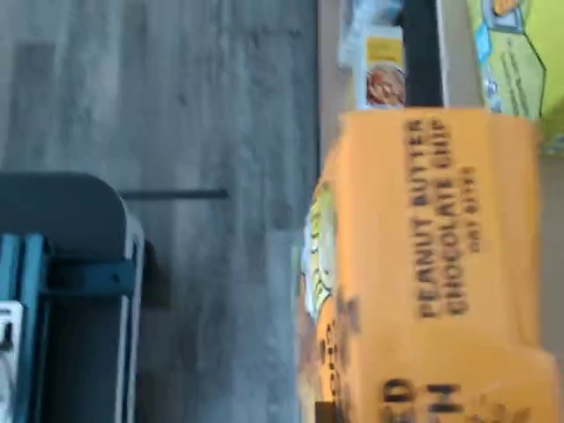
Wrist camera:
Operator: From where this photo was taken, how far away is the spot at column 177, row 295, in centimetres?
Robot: 95.5 cm
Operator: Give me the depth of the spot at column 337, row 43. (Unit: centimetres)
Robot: 101.3 cm
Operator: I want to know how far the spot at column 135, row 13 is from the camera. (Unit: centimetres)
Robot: 110.7 cm
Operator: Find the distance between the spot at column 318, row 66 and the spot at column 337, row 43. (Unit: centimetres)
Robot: 5.4 cm
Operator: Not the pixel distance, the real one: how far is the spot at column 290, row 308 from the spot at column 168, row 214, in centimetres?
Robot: 28.7 cm
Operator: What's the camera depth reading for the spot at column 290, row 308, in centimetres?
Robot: 95.1 cm
